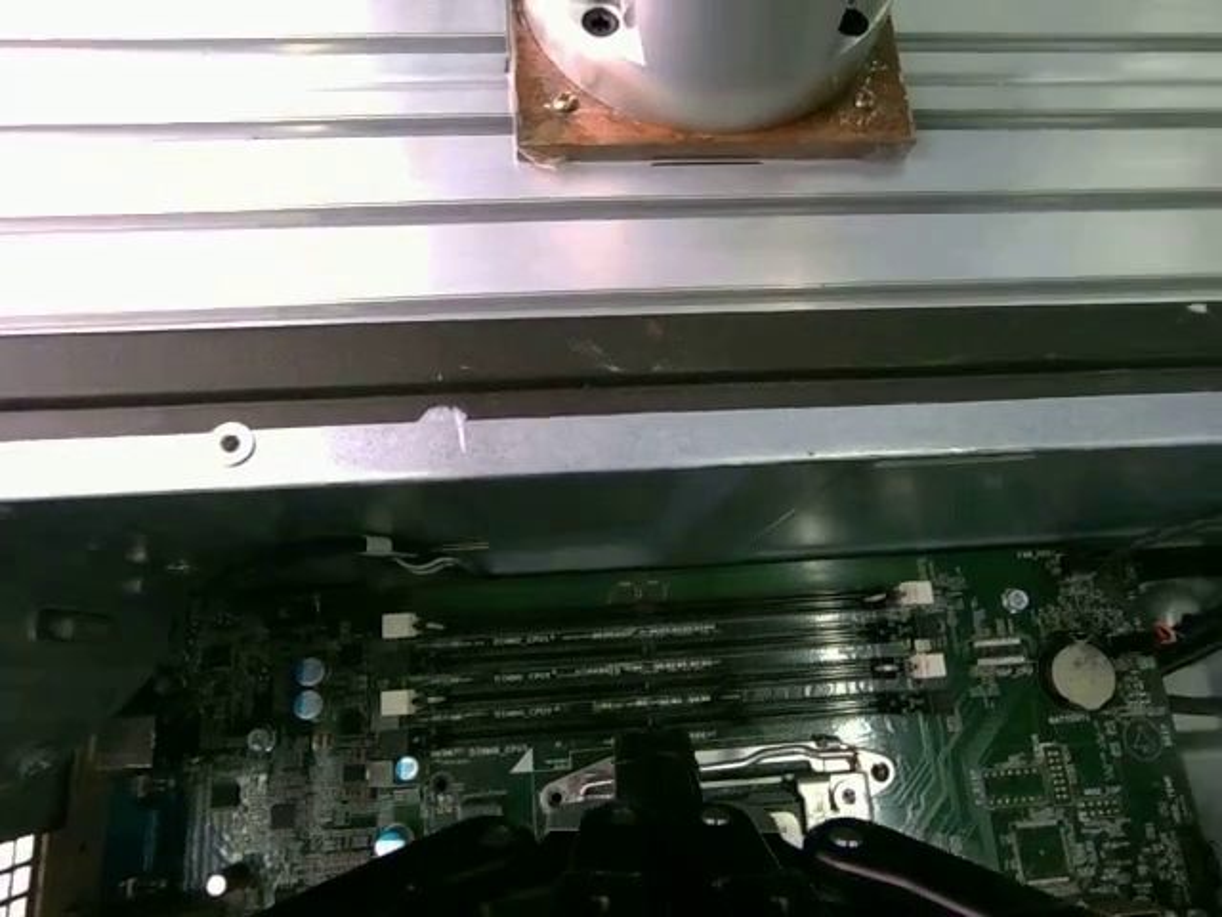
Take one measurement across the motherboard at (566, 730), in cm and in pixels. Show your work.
Real size ≈ 29.5 cm
Edge pixels: (174, 730), (1173, 732)
Size in the image = √((1173 - 174)² + (732 - 730)²) = 999 px
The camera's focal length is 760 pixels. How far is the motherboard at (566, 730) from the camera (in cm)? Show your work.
Depth = focal length · real size / size in the image = 760 · 29.5 / 999 = 22.4 cm
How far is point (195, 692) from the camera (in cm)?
21.6
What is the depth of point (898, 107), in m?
0.301
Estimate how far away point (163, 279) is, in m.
0.262
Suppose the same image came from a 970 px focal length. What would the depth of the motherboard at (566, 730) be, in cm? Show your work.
Depth = focal length · real size / size in the image = 970 · 29.5 / 999 = 28.6 cm
